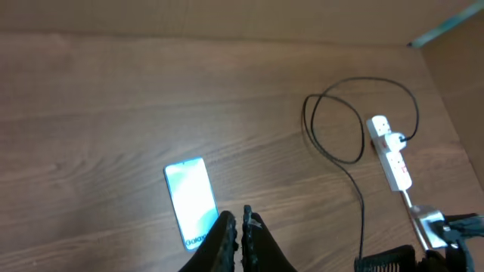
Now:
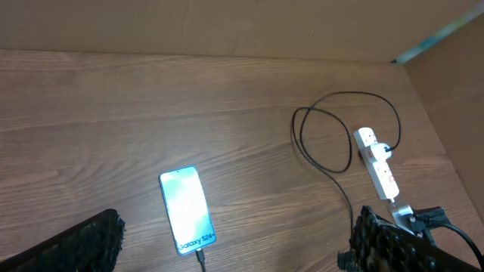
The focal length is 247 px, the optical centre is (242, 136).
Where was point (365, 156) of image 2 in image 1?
[378, 146]
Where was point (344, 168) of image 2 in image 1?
[356, 158]
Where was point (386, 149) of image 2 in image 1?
[401, 139]
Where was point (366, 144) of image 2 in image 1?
[379, 134]
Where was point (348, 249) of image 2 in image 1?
[357, 244]
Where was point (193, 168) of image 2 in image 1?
[200, 159]
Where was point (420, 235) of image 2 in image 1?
[455, 245]
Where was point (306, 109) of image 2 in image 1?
[318, 97]
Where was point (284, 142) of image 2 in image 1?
[295, 131]
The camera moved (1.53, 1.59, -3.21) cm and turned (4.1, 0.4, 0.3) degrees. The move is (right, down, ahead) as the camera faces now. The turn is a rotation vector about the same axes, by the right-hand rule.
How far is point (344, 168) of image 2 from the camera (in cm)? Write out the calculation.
Match in image 1: (356, 158)
Lens distortion: small
Corrected for the turn = (356, 158) rotated by (-4.1, -0.4, -0.3) degrees = (355, 175)
Disparity in x = 355 - 344 = 11 px
Pixels from centre = 355 - 242 = 113 px
Depth = (focal length * move right - pixels from centre * move ahead) / disparity = (247 * 1.53 - 113 * (-3.21)) / 11 = (377.91 - (-362.73)) / 11 = 740.64 / 11 = 67.3 cm
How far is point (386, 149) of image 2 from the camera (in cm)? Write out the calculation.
Match in image 1: (401, 139)
Lens distortion: small
Corrected for the turn = (401, 139) rotated by (-4.1, -0.4, -0.3) degrees = (399, 156)
Disparity in x = 399 - 386 = 13 px
Pixels from centre = 399 - 242 = 157 px
Depth = (focal length * move right - pixels from centre * move ahead) / disparity = (247 * 1.53 - 157 * (-3.21)) / 13 = (377.91 - (-503.97)) / 13 = 881.88 / 13 = 67.8 cm
